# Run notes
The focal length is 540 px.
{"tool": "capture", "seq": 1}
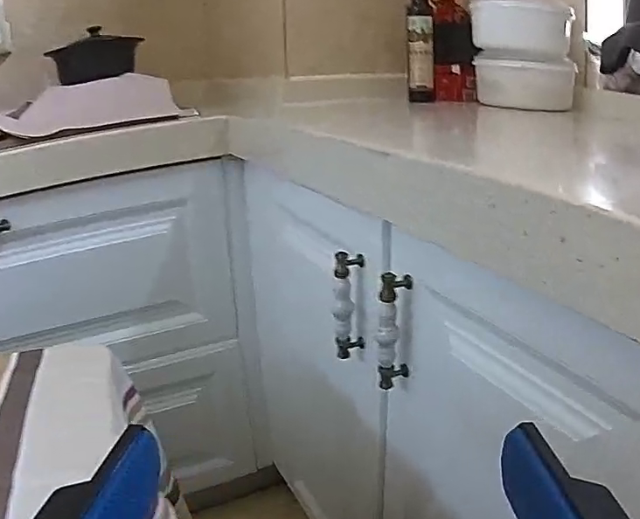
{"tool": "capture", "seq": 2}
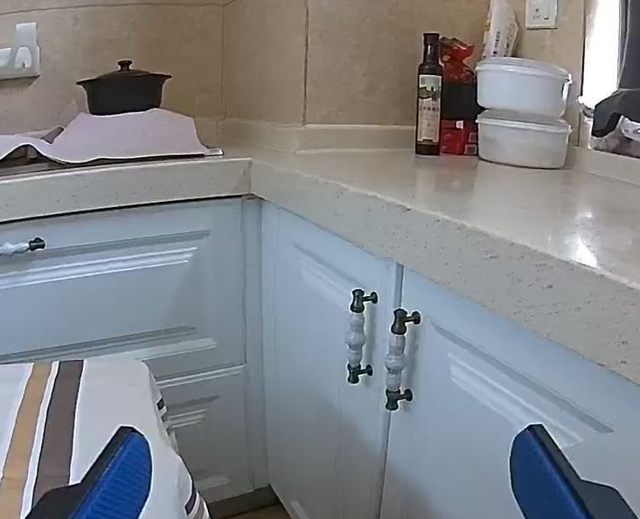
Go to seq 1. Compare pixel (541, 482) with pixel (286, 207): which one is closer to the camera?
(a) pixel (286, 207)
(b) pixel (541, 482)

(b)

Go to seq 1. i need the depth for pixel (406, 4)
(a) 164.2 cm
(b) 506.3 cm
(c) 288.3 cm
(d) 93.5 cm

(d)

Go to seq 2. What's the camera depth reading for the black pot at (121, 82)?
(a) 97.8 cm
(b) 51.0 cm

(a)

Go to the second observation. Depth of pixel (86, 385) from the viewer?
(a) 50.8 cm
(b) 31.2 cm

(a)

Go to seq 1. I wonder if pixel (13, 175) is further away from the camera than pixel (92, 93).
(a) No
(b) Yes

(a)

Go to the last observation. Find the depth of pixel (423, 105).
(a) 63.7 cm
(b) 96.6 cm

(b)

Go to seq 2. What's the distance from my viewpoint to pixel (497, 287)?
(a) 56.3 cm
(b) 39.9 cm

(b)

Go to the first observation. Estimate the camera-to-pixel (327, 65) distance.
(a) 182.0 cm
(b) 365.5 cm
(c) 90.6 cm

(c)

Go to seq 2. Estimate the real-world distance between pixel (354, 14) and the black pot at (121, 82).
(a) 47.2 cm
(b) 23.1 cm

(a)

